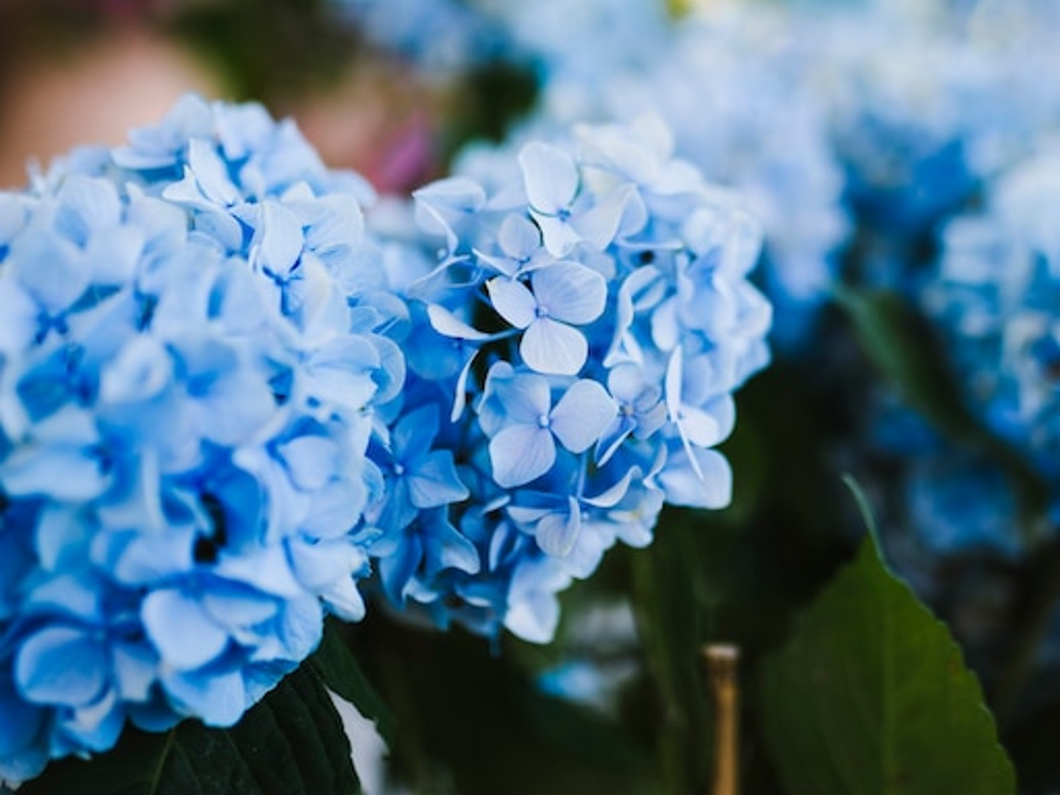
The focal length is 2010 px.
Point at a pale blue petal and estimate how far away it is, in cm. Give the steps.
Pixel: (61, 667)
Edges: (15, 663), (108, 673)
Span in pixels = sqrt((108 - 15)^2 + (673 - 663)^2) = 94 px
True span: about 2.1 cm
Depth = focal length * true span / span in pixels = 2010 * 2.1 / 94 = 44.9 cm
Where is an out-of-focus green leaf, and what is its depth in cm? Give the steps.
Pixel: (932, 384)
Edges: (847, 288), (1042, 512)
Span in pixels = sqrt((1042 - 847)^2 + (512 - 288)^2) = 297 px
True span: about 10.5 cm
Depth = focal length * true span / span in pixels = 2010 * 10.5 / 297 = 71.1 cm
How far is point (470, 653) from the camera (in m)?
0.664
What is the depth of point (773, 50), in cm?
87.9
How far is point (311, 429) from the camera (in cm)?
47.5
